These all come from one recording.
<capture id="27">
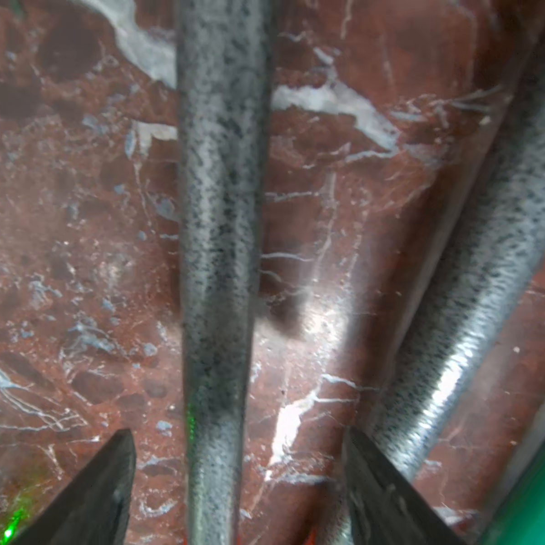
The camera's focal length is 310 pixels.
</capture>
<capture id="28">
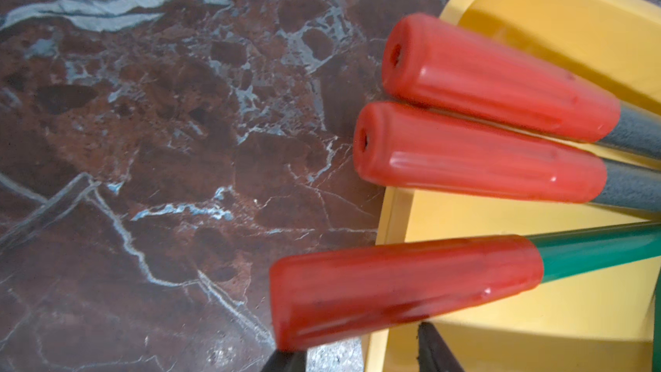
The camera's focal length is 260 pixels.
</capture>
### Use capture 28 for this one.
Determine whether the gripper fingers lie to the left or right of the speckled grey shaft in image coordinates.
left

